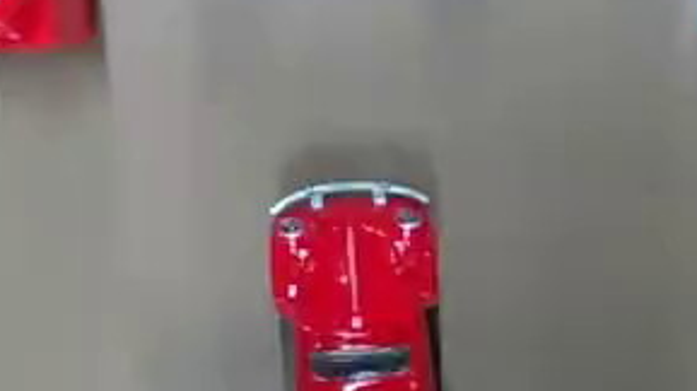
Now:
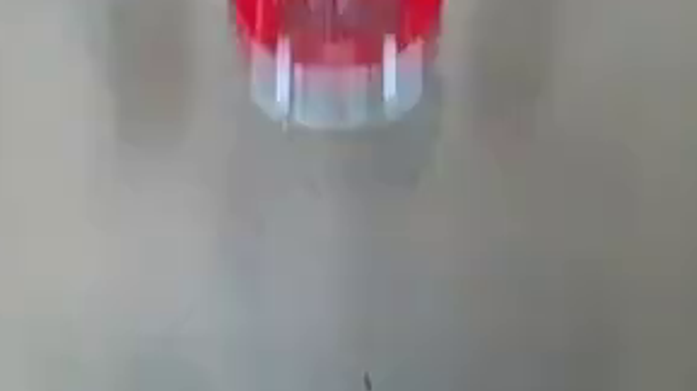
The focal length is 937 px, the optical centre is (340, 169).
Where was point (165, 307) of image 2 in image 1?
out of view
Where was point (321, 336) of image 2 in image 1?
out of view
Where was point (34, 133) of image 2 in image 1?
out of view
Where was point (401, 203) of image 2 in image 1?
out of view
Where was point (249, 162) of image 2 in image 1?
out of view
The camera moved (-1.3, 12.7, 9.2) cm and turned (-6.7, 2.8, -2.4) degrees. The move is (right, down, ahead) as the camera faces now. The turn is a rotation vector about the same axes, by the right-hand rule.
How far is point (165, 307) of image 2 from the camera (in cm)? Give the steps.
Match in image 1: out of view, so can't triangulate
Estimated depth ≈ 22.9 cm
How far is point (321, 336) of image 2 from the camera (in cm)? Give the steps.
Match in image 1: out of view, so can't triangulate
Estimated depth ≈ 23.2 cm
